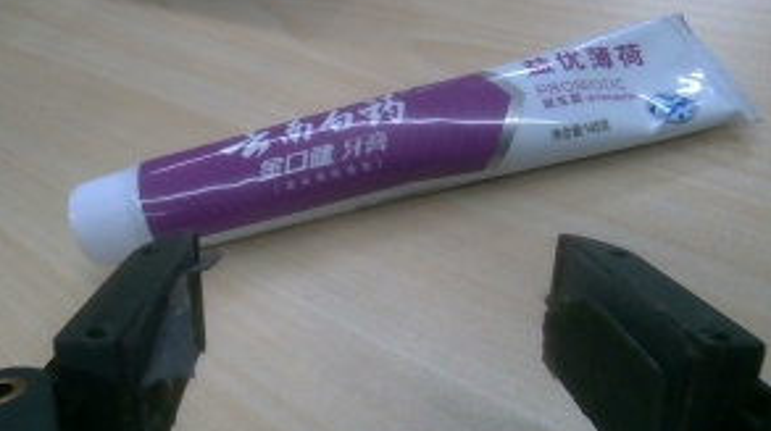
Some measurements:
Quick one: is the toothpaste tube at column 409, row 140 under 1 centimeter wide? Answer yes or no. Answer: no
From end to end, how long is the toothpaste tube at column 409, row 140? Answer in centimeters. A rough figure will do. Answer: approx. 20 centimeters
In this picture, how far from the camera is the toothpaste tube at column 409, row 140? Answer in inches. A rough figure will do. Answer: approx. 6 inches
